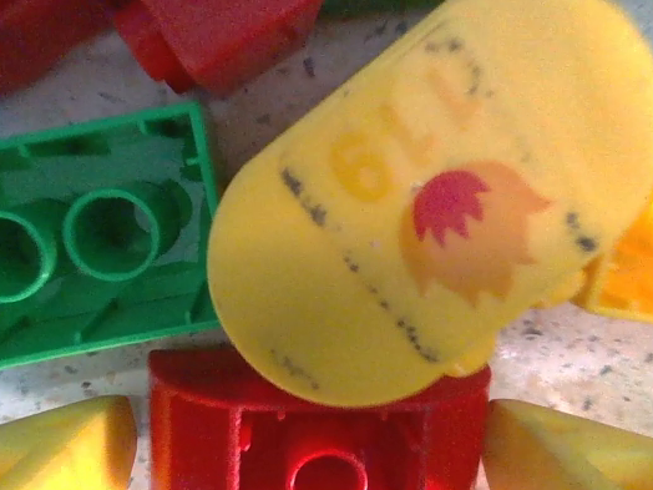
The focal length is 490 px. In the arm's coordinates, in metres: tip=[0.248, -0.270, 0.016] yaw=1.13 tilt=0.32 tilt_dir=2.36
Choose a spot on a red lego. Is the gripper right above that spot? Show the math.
Red lego: pixel (259, 465)
Spot straight below the gripper: (306, 424)
Offset right in the picture ≈ -0.009 m
Offset up in the picture ≈ -0.001 m
Picture right, in the arm's axes = (cos(yaw), sin(yaw)) = (cos(1.13), sin(1.13)) = (0.427, 0.904)
Picture up, in the arm's axes = (-sin(yaw), cos(yaw)) = (-0.904, 0.427)
Move = offset right × picture right + offset up × picture up = -0.009 × (0.427, 0.904) + (-0.001) × (-0.904, 0.427) = (-0.003, -0.009) m
New position = tip + move = (0.248, -0.270) + (-0.003, -0.009) = (0.245, -0.279) m
Distance to move = √((-0.003)² + (-0.009)²) = 0.009 m
Lined up (within 0.02 m)? 0.009 < 0.02, so yes
